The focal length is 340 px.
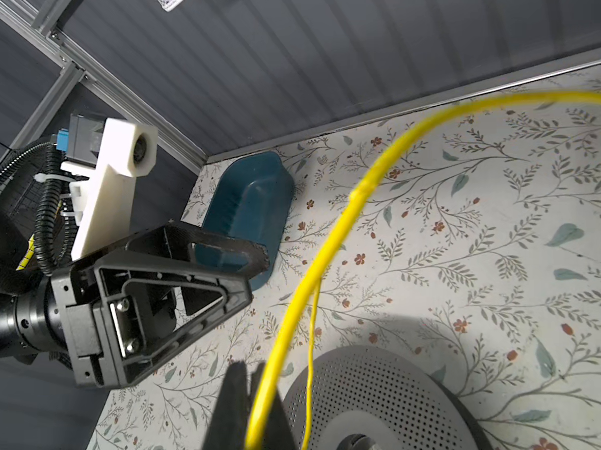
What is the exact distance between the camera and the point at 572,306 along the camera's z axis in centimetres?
36.1

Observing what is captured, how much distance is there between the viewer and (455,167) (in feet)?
1.58

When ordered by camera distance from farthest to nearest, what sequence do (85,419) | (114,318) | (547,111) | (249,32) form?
(85,419), (249,32), (547,111), (114,318)

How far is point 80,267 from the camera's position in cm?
17.9

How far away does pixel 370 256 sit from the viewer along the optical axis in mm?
497

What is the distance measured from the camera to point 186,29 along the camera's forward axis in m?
0.56

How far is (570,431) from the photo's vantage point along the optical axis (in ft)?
1.08

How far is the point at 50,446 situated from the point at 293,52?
0.84 metres

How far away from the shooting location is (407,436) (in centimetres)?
32.6

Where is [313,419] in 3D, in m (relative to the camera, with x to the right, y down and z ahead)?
(0.010, 0.182, 0.374)

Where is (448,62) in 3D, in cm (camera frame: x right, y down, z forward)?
(21.6, -23.0, 52.7)

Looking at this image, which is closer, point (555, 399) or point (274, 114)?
point (555, 399)

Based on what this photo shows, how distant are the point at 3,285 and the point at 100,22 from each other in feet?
1.97

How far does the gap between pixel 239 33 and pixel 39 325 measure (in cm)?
50.9

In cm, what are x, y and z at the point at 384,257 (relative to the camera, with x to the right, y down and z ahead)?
(10.7, 3.7, 48.6)

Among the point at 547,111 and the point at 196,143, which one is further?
the point at 196,143

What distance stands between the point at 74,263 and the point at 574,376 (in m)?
0.40

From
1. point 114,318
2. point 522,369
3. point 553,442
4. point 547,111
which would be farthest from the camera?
point 547,111

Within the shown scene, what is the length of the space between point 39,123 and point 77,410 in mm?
561

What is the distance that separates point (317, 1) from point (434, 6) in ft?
0.51

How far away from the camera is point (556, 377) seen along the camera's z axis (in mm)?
348

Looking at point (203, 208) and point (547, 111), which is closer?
point (547, 111)

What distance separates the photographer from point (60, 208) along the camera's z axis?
0.20 m
